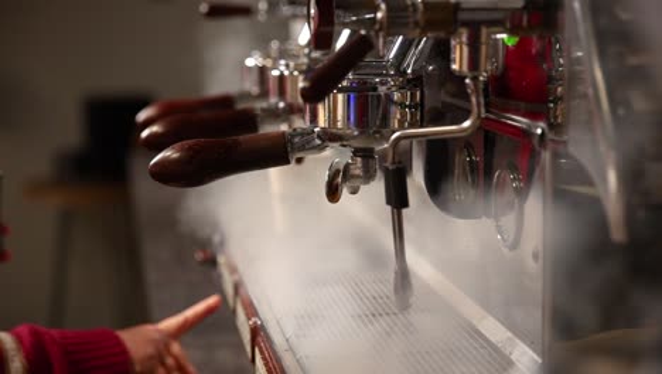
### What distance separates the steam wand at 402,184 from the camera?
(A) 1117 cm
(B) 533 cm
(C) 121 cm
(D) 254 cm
(C)

